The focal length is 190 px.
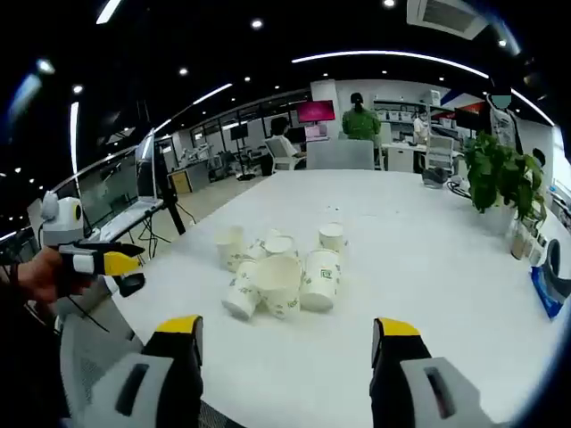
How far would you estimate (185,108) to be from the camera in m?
3.77

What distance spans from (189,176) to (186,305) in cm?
463.9

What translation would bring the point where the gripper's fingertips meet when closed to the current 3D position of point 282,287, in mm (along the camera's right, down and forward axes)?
(-16, 24, 118)

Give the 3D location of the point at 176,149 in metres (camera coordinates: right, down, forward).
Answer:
(-3.638, -2.655, 5.051)

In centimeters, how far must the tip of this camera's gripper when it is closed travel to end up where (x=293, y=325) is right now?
17.3

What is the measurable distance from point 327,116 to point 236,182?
8.888 ft

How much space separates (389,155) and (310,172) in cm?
186.2

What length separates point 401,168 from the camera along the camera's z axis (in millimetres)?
2236

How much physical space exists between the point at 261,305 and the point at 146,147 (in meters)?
0.63

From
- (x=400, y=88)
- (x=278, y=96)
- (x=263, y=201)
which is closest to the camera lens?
(x=263, y=201)

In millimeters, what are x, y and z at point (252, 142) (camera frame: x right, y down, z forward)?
(-1002, -2649, 5215)

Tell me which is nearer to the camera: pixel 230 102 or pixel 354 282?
pixel 354 282

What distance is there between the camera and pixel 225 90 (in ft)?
12.40

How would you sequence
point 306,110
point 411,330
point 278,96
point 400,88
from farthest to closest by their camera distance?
1. point 278,96
2. point 400,88
3. point 306,110
4. point 411,330

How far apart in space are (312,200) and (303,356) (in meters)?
0.58

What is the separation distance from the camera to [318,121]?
2.69m

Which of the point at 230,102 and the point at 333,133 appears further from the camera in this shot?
the point at 230,102

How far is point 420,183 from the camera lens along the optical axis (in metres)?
0.75

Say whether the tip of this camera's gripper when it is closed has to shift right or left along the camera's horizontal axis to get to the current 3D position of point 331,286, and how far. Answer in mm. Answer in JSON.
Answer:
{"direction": "right", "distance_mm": 58}

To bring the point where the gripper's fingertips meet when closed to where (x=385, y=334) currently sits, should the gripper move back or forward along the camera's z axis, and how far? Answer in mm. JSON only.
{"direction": "back", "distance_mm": 53}

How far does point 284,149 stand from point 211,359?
93.02 inches

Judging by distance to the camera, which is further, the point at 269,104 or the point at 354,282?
the point at 269,104

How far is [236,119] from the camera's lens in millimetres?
4974

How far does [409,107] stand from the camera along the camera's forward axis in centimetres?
313.9

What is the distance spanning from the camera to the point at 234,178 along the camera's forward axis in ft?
15.84

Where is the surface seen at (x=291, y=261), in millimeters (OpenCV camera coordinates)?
(8, 49, 283)

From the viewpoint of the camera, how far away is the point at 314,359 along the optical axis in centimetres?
21.1
